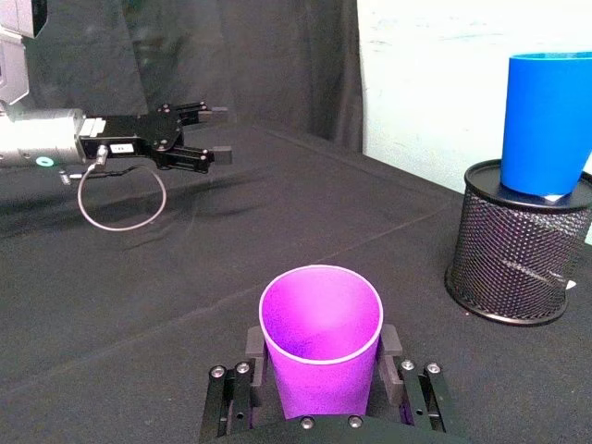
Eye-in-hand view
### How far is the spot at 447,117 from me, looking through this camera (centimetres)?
76.3 centimetres

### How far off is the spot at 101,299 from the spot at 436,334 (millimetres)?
281 millimetres

